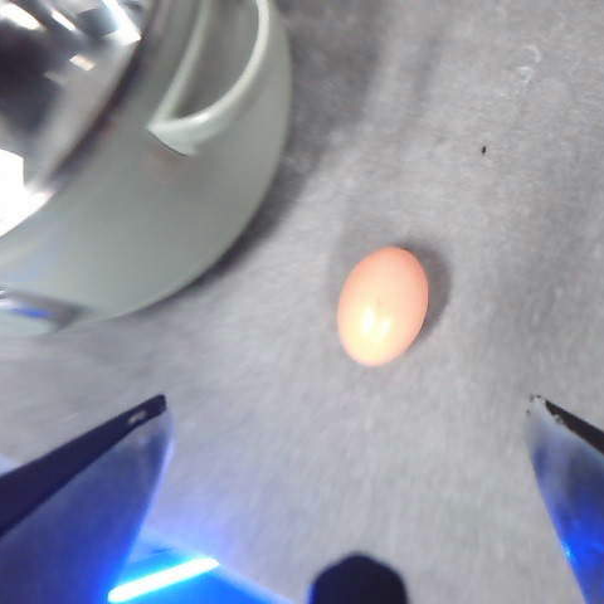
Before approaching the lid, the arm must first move 7 inches left and 3 inches up.
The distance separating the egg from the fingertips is 5 inches.
